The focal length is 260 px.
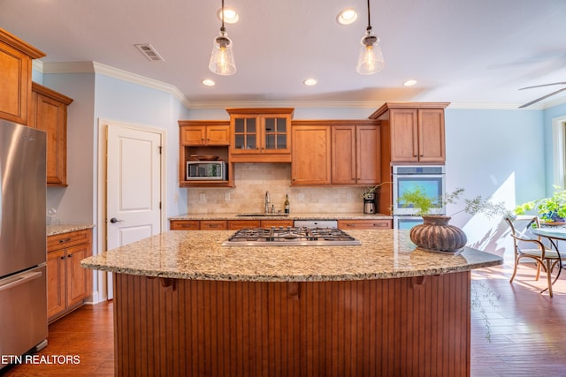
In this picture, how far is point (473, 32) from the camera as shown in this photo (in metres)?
2.35

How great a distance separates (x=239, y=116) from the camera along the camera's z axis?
3.75 m

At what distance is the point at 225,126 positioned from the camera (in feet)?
12.5

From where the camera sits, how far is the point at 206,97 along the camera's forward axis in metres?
3.92

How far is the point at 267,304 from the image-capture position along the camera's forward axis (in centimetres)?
129

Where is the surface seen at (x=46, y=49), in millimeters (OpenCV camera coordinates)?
(-2405, -1412, 2605)

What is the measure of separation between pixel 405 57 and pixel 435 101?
1754mm

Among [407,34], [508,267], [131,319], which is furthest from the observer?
[508,267]

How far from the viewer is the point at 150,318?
4.33 feet

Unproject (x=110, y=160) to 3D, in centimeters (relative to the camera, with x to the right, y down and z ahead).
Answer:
(-199, -33, 296)

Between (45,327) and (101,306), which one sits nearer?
(45,327)

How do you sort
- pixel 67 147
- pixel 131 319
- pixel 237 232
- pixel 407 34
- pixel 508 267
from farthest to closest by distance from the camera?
pixel 508 267 → pixel 67 147 → pixel 407 34 → pixel 237 232 → pixel 131 319

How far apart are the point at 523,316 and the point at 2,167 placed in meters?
4.50

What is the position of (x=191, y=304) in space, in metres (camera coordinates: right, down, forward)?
(-0.47, 0.59, 1.30)

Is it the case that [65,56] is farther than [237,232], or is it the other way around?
[65,56]

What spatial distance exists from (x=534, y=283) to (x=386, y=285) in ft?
11.1

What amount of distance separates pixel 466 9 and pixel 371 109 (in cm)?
207

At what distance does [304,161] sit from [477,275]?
2.94 m

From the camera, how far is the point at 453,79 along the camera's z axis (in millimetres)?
3330

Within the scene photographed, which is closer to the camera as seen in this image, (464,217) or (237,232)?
(237,232)

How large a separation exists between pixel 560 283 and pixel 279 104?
449 centimetres

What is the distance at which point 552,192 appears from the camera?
4.09 metres

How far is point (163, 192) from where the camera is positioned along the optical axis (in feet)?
11.1
